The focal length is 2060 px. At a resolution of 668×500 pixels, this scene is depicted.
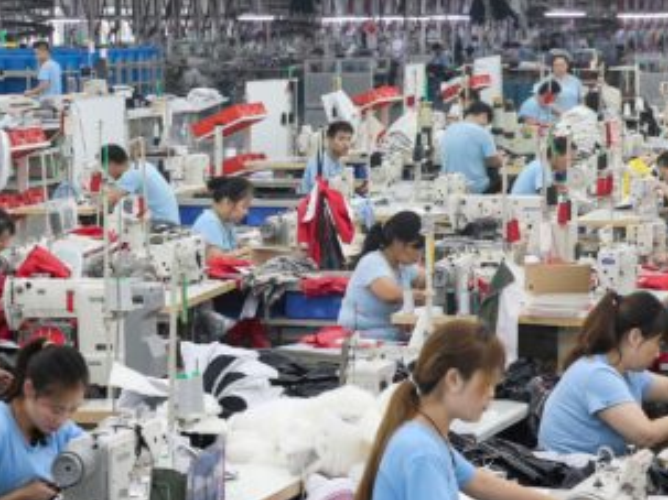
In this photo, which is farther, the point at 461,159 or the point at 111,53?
the point at 111,53

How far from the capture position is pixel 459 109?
51.3 feet

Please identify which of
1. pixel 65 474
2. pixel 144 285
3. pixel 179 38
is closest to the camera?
pixel 65 474

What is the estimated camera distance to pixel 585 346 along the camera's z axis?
6.21 m

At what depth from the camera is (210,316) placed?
921cm

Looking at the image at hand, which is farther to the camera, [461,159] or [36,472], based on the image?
[461,159]

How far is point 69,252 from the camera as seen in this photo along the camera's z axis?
881 cm

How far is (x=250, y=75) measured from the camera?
30805 millimetres

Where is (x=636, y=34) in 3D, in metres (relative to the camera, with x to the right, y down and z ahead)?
(5.20, -3.74, 36.11)

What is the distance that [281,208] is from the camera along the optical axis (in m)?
14.0

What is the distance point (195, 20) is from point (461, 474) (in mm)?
30760

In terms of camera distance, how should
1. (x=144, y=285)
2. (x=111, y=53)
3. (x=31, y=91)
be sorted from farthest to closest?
(x=111, y=53), (x=31, y=91), (x=144, y=285)

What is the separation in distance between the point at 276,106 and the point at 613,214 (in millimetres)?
6166

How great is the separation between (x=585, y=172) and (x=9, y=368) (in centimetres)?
606

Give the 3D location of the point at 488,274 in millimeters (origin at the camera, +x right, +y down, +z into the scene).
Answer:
(676, 106, 9184)

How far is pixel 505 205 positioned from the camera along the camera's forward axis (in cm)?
1077

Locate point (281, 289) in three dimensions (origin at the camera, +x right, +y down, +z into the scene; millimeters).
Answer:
(-249, 187, 9729)

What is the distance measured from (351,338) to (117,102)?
7666mm

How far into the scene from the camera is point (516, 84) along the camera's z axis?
27.5 metres

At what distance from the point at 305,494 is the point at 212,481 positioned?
818 mm

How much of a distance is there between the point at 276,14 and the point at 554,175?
77.8ft

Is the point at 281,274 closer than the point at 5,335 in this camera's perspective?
No

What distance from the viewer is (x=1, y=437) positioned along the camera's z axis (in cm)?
523
